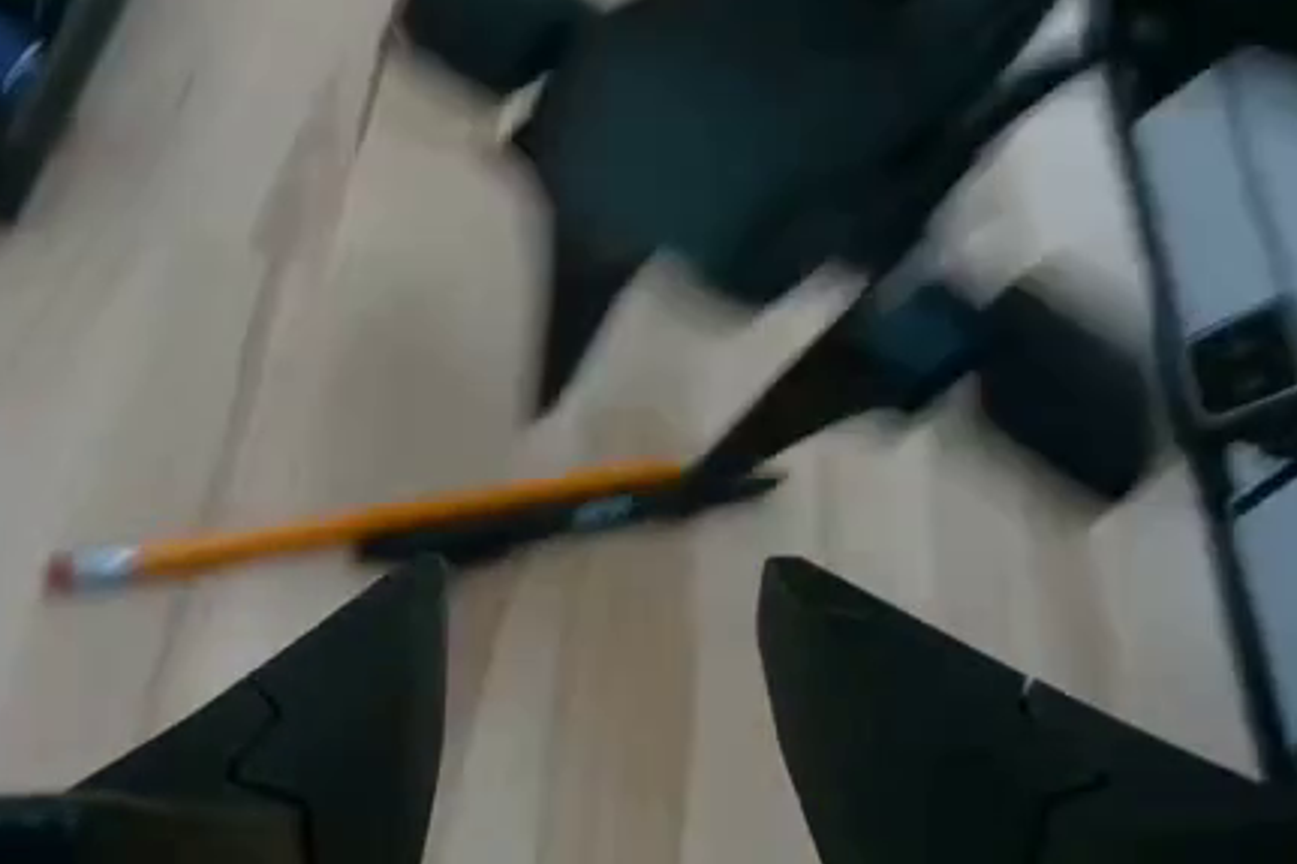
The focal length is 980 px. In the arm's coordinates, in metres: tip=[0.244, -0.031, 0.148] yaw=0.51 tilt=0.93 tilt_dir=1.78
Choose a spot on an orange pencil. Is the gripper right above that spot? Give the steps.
Orange pencil: pixel (338, 531)
Spot straight below the gripper: (336, 804)
Gap right in the image ~ -0.007 m
Gap up in the image ~ 0.066 m
Image right, in the arm's axes = (cos(yaw), sin(yaw)) = (cos(0.51), sin(0.51)) = (0.873, 0.488)
Image up, in the arm's axes = (-sin(yaw), cos(yaw)) = (-0.488, 0.873)
Move = gap right * image right + gap up * image up = -0.007 * (0.873, 0.488) + 0.066 * (-0.488, 0.873) = (-0.038, 0.054) m
New position = tip + move = (0.244, -0.031) + (-0.038, 0.054) = (0.206, 0.023) m
Distance to move = sqrt((-0.038)**2 + 0.054**2) = 0.066 m
Lined up (within 0.02 m)? 0.066 >= 0.02, so no
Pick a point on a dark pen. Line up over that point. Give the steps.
Dark pen: pixel (588, 507)
Spot straight below the gripper: (336, 804)
Gap right in the image ~ 0.064 m
Gap up in the image ~ 0.083 m
Image right, in the arm's axes = (cos(yaw), sin(yaw)) = (cos(0.51), sin(0.51)) = (0.873, 0.488)
Image up, in the arm's axes = (-sin(yaw), cos(yaw)) = (-0.488, 0.873)
Move = gap right * image right + gap up * image up = 0.064 * (0.873, 0.488) + 0.083 * (-0.488, 0.873) = (0.015, 0.104) m
New position = tip + move = (0.244, -0.031) + (0.015, 0.104) = (0.259, 0.073) m
Distance to move = sqrt(0.015**2 + 0.104**2) = 0.105 m
Lined up already (within 0.02 m)? 0.105 >= 0.02, so no
